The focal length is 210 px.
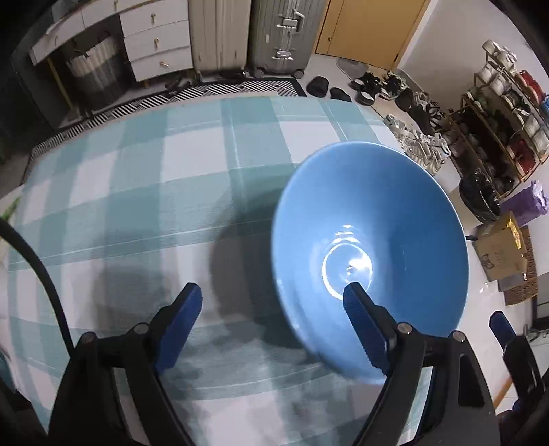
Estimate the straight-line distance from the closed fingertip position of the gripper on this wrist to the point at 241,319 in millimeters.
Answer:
65

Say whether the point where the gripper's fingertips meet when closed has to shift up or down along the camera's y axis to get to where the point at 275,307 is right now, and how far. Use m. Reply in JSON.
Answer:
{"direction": "down", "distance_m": 0.035}

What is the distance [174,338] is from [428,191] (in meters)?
0.209

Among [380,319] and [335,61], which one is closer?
[380,319]

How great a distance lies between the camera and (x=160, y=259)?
0.583 ft

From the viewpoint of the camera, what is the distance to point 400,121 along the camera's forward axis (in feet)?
2.682

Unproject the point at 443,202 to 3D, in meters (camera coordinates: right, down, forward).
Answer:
(0.150, -0.022, 0.139)

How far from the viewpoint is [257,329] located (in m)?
0.168

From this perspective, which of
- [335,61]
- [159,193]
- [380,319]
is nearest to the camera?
[380,319]

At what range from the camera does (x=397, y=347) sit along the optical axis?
0.202 feet

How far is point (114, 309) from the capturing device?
0.499ft

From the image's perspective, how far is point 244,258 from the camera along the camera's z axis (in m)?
0.189

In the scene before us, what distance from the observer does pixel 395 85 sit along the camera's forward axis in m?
1.097

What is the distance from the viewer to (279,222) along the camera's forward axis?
10.9 cm

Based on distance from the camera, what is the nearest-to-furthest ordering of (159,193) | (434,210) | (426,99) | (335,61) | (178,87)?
(434,210)
(159,193)
(178,87)
(426,99)
(335,61)

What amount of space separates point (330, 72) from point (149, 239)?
156.7 centimetres

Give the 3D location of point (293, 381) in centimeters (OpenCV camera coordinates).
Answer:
(1.8, 13.8, 15.3)

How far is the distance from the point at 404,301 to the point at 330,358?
0.119 metres

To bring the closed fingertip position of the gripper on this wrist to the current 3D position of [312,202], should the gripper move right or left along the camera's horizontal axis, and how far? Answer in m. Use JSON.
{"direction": "right", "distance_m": 0.029}

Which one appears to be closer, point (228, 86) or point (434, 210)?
point (434, 210)

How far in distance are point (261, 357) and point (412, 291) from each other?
0.150 metres

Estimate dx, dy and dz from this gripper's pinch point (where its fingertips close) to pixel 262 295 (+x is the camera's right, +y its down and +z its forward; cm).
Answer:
(-0.9, 2.5, 4.8)

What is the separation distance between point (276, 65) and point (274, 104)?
0.994m

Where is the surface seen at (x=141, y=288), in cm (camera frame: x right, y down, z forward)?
(-12.4, 5.7, 16.5)

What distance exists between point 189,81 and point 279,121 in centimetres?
107.3

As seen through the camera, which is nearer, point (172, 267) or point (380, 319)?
point (380, 319)

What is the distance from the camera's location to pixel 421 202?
15.6 cm
